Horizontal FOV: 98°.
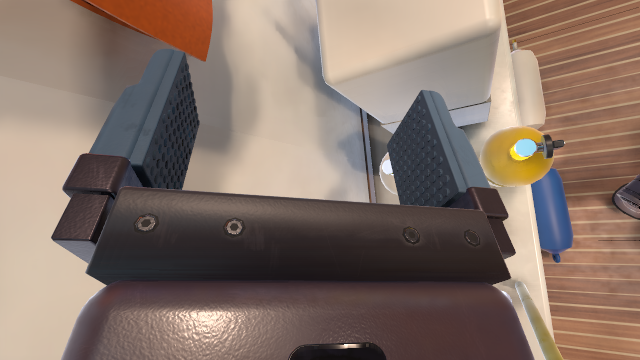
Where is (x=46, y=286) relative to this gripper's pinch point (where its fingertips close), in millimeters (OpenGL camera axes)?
(-217, -120, -101)

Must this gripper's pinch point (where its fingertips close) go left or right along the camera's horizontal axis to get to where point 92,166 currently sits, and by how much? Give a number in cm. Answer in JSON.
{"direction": "left", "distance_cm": 4.9}

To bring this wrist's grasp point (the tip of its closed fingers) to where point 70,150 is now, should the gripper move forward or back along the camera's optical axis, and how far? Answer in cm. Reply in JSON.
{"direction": "forward", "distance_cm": 12.5}

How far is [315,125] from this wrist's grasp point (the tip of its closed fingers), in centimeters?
54.9

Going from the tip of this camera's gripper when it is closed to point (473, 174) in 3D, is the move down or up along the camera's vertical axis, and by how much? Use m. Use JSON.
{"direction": "down", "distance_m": 0.031}

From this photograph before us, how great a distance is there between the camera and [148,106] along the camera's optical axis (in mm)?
84

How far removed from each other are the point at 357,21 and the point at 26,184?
1.437 ft

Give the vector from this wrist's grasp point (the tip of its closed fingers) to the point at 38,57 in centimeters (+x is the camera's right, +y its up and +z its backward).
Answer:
(-23.6, 7.2, -11.4)

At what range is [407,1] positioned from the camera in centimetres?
39.6

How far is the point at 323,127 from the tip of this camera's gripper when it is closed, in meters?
0.58

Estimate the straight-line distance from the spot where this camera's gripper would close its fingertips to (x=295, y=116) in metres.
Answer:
0.48

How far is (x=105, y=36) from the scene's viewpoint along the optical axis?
0.948 ft

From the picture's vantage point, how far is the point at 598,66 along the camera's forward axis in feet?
3.33

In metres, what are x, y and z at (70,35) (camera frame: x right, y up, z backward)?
(-0.235, 0.136, -0.263)

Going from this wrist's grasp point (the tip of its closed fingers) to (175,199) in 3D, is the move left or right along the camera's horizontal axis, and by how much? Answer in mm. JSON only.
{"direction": "left", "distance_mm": 26}

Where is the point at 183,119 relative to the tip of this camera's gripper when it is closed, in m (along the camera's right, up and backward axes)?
(-0.045, -0.010, 0.020)

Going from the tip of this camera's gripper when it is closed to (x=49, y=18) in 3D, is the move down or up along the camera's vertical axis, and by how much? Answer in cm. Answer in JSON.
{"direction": "up", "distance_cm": 11.2}

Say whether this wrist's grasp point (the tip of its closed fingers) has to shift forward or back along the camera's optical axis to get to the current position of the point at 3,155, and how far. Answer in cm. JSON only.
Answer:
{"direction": "forward", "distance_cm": 8.9}

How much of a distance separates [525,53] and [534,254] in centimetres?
74.7
